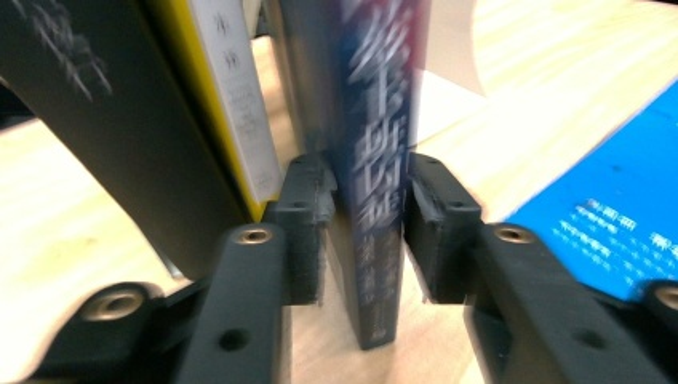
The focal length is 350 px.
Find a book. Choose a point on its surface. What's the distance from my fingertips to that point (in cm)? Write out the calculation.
Where the fingertips would meet: pixel (369, 198), depth ≈ 11.2 cm
Book: pixel (85, 71), depth ≈ 9.2 cm
Forward = object depth − fingertip depth = 9.2 − 11.2 = -2.0 cm
Right of the fingertips ≈ -7.8 cm
Down from the fingertips ≈ -3.4 cm
Total distance = √(forward² + right² + down²) = √((-2.0)² + (-7.8)² + (-3.4)²) = 8.7 cm
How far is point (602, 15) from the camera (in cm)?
35.4
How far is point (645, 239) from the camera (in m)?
0.131
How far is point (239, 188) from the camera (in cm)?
14.6
